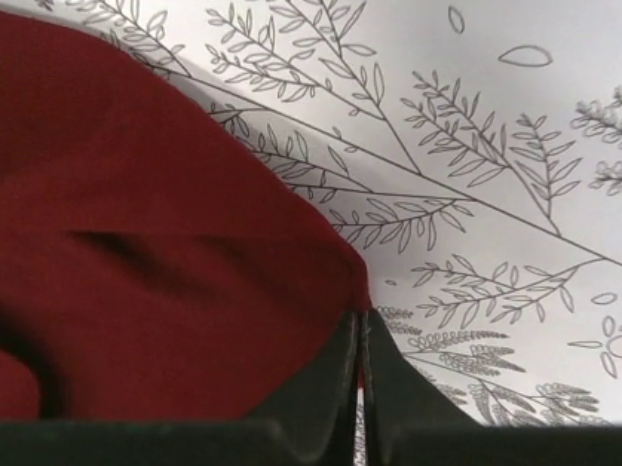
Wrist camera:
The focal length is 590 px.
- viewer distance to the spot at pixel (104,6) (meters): 0.14
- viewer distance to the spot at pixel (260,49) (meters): 0.14
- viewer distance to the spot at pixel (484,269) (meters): 0.16
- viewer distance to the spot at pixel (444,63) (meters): 0.13
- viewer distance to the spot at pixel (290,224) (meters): 0.16
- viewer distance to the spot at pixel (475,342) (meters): 0.17
